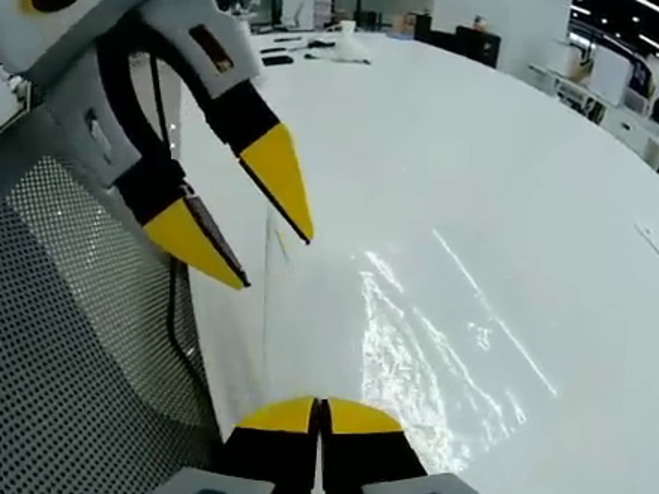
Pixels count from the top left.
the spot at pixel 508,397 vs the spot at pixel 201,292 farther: The spot at pixel 201,292.
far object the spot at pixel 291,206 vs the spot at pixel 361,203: The spot at pixel 361,203.
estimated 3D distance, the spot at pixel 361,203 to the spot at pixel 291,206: 175 millimeters.
